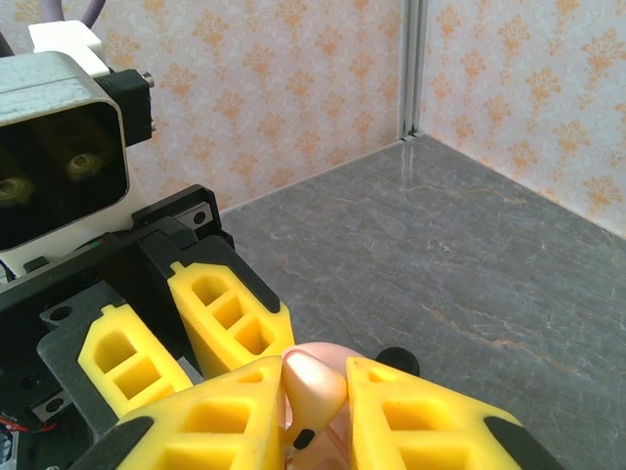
What distance separates pixel 470,47 from the camera? (in cm) 69.0
depth of pixel 254,225
(in cm) 66.5
I need to know which of pixel 21,188 and pixel 263,86 is farther from the camera. pixel 263,86
Estimate how far from the lens pixel 533,282 is. (in cm) 50.8
Quick one: depth of pixel 486,241? (in cm) 57.5
